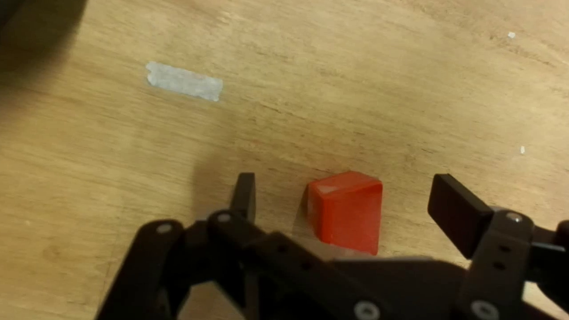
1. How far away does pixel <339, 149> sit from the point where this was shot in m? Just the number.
0.206
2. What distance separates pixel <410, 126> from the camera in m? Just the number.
0.211
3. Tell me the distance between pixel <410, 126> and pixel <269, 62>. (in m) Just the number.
0.099
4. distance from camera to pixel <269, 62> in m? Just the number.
0.190
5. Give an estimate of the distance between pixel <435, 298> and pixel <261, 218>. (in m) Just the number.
0.132
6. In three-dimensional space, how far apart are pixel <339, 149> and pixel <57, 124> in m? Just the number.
0.160
